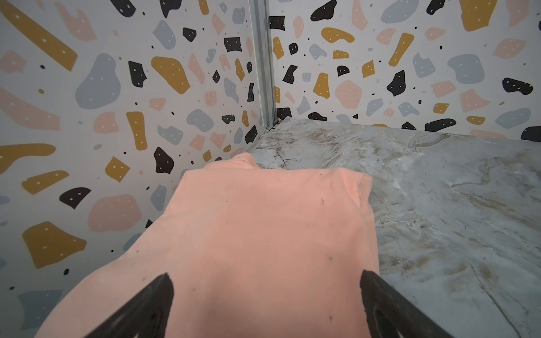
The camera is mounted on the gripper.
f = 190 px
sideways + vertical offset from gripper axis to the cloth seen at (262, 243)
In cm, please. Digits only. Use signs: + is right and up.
[-0.3, -3.1]
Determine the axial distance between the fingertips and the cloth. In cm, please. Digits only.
5.8
